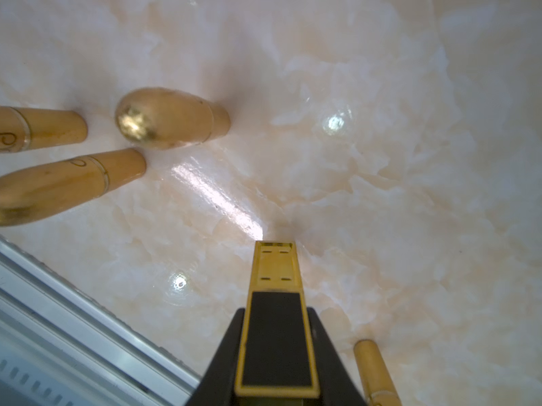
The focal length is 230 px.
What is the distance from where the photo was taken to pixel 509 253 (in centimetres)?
13.8

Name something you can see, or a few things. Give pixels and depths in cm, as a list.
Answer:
- gold lipstick [375, 373]: 14.6 cm

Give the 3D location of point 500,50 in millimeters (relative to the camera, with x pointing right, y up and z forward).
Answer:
(114, 70, 108)

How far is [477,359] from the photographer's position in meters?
0.163

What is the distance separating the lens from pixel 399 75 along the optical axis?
0.115 m

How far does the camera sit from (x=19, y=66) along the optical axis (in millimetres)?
130

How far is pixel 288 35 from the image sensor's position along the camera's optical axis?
114mm

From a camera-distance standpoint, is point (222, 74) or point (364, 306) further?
point (364, 306)

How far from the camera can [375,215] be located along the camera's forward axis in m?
0.138

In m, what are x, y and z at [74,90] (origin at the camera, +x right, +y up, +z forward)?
(-0.114, 0.061, 0.131)

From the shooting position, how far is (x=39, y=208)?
0.084 metres

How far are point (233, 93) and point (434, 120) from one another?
4.33 inches

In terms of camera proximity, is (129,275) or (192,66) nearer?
(192,66)

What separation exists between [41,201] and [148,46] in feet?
0.289

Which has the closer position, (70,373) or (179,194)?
(179,194)

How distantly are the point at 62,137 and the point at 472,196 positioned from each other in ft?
0.761

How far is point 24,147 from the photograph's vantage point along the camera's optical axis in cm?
10.8

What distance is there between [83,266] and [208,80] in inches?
5.98
